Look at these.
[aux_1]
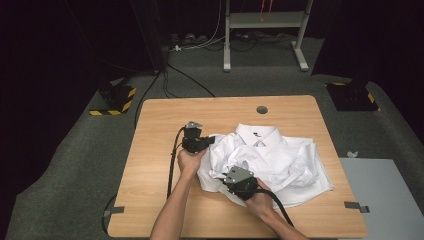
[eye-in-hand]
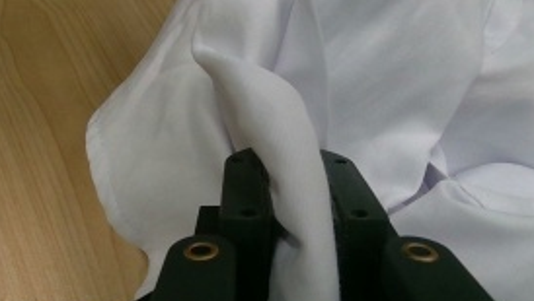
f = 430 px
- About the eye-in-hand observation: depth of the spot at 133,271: 14.3 centimeters
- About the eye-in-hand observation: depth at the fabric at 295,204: 8.4 centimeters
